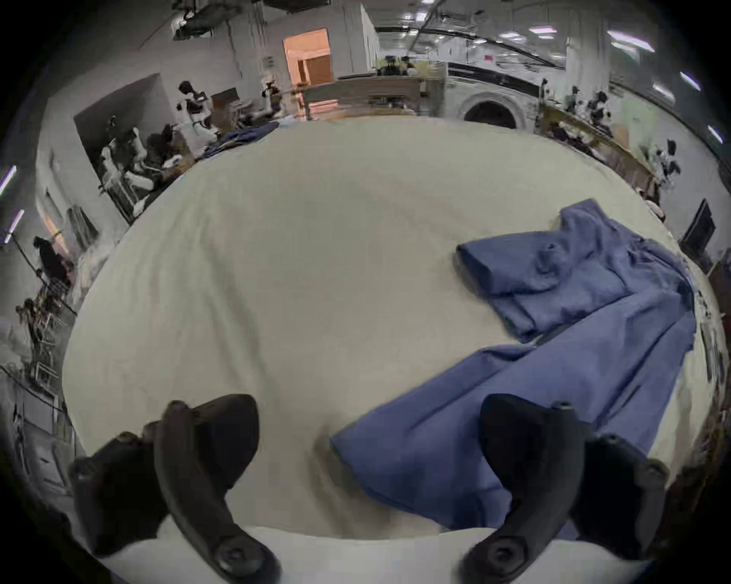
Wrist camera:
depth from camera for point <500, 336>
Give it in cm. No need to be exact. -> Roughly 14cm.
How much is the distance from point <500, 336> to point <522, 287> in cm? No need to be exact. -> Roughly 5cm.
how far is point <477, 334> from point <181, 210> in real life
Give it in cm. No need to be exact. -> Roughly 53cm.
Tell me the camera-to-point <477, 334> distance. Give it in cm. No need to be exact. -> Roughly 14cm.
